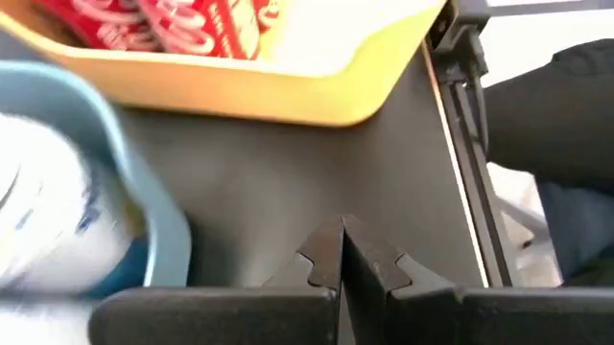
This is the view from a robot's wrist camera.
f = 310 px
[INFO] pixel (310, 50) z-depth (metres): 0.27
[INFO] z offset pixel (148, 88) from pixel (324, 266) (metres): 0.15
[INFO] pixel (308, 174) to pixel (310, 50) straight line (metres): 0.12
[INFO] sensor-to-pixel (308, 174) distance (metres): 0.23
[INFO] more remote of pixel (475, 282) and pixel (182, 176): pixel (182, 176)
[INFO] 3D distance between pixel (148, 88) and pixel (475, 282) (metres): 0.25
